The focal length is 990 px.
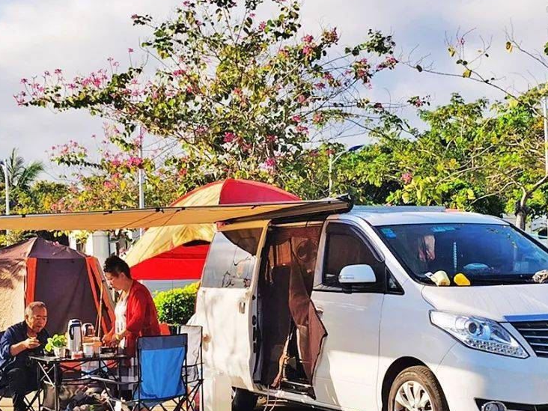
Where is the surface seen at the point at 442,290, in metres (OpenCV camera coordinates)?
(1.28, 0.64, 7.46)

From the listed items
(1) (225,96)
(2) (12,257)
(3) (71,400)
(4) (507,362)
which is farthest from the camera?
(1) (225,96)

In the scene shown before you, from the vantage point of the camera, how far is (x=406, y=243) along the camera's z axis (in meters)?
8.23

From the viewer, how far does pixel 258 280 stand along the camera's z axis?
9382 millimetres

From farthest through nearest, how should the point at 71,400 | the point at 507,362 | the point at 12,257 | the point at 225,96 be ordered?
the point at 225,96 → the point at 12,257 → the point at 71,400 → the point at 507,362

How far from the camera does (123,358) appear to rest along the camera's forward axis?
8.62m

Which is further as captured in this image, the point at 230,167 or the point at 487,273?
the point at 230,167

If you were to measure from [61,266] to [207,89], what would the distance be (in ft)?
14.9

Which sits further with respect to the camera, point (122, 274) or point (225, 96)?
point (225, 96)

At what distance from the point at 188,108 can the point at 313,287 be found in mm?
8642

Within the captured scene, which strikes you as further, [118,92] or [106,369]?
[118,92]

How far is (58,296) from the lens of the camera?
13.7 metres

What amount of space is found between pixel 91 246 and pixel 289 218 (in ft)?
95.0

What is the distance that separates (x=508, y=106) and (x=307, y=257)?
698cm

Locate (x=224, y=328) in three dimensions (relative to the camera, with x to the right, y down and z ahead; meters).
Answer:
(-0.50, 1.23, 9.81)

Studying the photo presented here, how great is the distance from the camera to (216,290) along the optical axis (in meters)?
10.1

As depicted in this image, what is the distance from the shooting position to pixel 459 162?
16593 mm

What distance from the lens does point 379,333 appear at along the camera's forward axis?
7.80 m

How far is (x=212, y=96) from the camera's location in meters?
16.7

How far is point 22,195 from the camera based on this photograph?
51.7m

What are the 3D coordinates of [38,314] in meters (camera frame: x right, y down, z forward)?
(-2.23, 1.04, 9.30)

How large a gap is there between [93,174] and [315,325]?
706 inches

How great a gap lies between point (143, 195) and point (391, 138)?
7.96m
